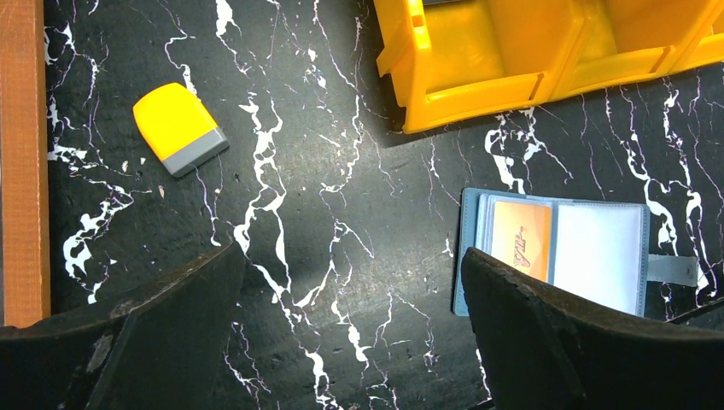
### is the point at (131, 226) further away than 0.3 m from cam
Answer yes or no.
no

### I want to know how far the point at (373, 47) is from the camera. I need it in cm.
Looks like 28.9 cm.

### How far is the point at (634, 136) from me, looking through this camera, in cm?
Close to 34.1 cm.

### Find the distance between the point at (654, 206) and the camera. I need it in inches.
It's about 13.5 in away.

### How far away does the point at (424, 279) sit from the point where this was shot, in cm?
About 29.4 cm from the camera.

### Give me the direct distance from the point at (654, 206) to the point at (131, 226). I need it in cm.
~44.5 cm

